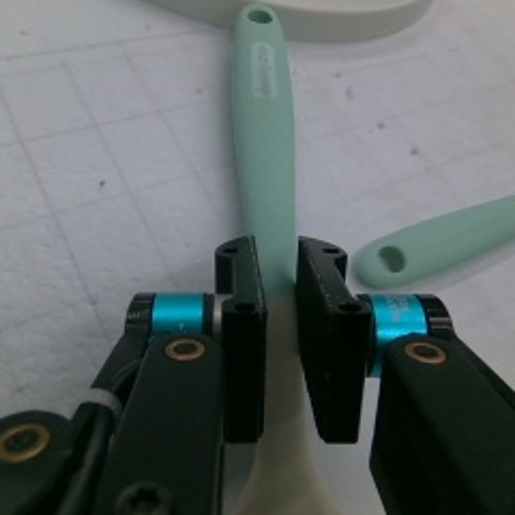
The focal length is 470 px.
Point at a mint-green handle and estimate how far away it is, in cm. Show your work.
Pixel: (262, 138)
Opposite edges: (235, 153), (295, 149)
Size in pixels = √((295 - 235)² + (153 - 149)²) = 60 px
Actual size ≈ 1.6 cm
Distance = focal length · actual size / size in pixels = 470 · 1.6 / 60 = 12.5 cm
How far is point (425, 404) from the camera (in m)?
0.058
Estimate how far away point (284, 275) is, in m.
0.099
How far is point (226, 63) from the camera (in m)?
0.155
